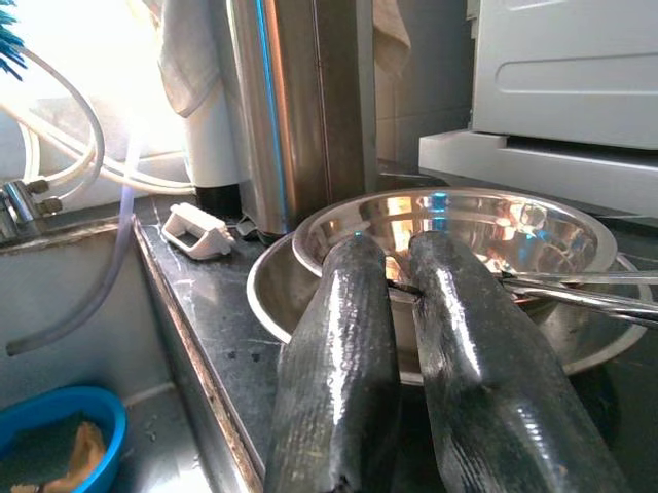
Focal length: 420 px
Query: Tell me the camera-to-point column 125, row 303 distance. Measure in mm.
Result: 442 mm
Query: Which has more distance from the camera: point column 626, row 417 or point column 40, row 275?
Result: Point column 40, row 275
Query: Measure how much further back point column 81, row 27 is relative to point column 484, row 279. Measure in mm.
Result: 339 mm
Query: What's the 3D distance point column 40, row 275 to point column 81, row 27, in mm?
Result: 255 mm
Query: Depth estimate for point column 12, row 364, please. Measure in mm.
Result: 403 mm
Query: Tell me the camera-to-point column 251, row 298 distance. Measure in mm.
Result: 186 mm
